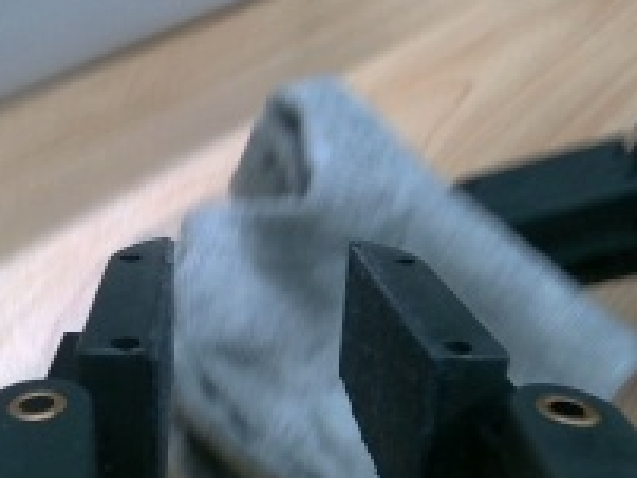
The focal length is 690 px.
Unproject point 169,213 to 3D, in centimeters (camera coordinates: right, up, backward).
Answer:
(-3.8, 0.6, -17.1)

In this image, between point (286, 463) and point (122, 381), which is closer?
point (122, 381)

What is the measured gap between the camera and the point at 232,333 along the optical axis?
0.11 metres

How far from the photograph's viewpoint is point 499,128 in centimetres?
23.9

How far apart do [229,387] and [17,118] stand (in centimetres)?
10.7

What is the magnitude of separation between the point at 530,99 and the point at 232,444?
0.603ft

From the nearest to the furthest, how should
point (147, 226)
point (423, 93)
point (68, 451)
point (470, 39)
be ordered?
1. point (68, 451)
2. point (147, 226)
3. point (423, 93)
4. point (470, 39)

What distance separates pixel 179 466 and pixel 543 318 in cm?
6.5

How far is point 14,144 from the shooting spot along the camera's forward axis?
0.17m

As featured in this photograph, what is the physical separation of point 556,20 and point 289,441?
0.793 ft

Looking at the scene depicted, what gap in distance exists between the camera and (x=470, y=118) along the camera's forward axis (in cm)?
23.8

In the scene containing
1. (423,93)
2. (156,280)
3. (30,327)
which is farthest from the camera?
(423,93)

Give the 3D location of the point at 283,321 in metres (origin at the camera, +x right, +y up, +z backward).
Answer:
(-0.006, -0.014, -0.119)

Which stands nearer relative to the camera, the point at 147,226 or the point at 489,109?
the point at 147,226

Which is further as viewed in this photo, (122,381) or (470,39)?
(470,39)

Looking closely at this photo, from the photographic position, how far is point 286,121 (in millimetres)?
131

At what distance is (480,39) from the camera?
273 mm

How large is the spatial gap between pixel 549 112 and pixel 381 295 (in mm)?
186

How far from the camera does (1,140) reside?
0.555 ft

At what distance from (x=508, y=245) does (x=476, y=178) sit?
28mm

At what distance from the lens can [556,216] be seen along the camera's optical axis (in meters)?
0.13

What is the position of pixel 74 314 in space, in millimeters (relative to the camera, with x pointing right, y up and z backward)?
(-53, -17, -144)

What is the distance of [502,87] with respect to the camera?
256 millimetres
